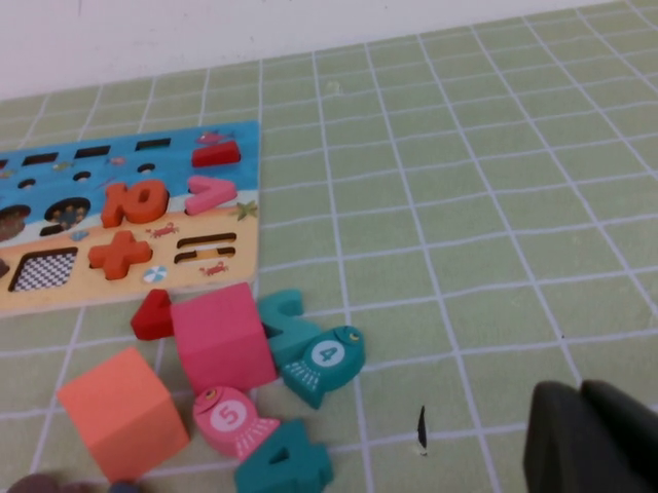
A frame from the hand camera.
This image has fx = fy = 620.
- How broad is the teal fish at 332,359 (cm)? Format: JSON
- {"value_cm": 2}
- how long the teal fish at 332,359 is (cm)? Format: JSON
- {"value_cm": 3}
